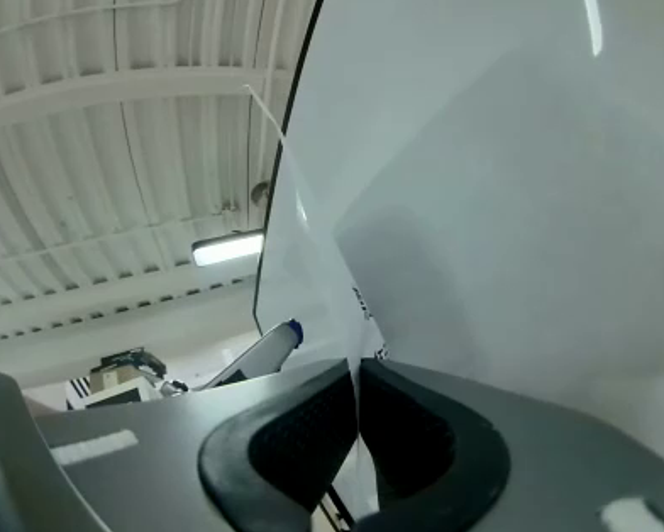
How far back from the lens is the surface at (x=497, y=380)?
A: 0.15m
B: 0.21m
A
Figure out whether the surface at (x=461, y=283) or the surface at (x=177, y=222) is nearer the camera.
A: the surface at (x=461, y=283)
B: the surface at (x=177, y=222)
A
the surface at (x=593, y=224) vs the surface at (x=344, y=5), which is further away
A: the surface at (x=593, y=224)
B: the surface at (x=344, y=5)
B
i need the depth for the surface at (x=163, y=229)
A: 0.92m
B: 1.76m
B
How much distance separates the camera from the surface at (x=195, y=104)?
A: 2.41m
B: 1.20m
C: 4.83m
B
